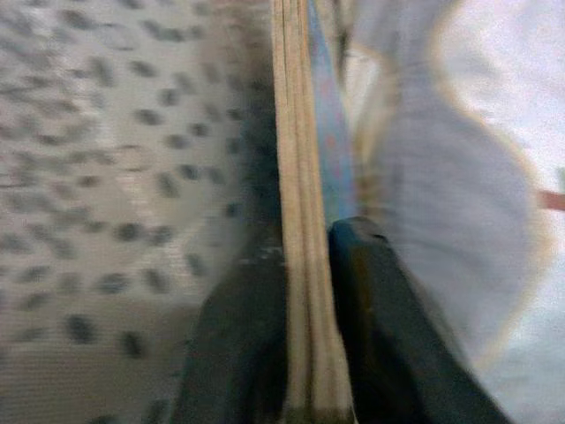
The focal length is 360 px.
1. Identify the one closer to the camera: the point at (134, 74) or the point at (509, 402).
The point at (134, 74).
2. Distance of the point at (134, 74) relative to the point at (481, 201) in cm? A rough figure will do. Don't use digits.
Eighteen centimetres.
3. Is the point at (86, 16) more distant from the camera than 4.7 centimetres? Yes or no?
Yes.
